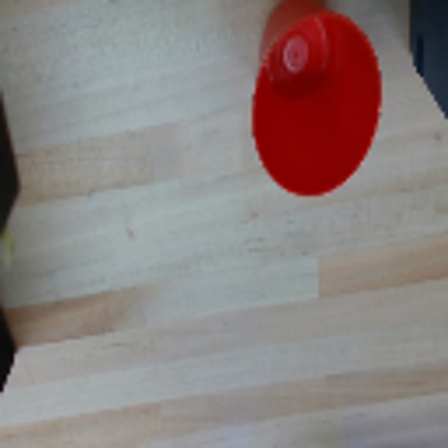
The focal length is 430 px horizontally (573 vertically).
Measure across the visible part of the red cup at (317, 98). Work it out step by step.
Real size ≈ 8.7 cm
Opposite edges: (253, 98), (379, 98)
Size in the image = 379 - 253 = 126 px
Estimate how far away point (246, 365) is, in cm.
42.7
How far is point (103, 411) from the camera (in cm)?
44.3
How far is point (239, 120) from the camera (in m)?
0.34
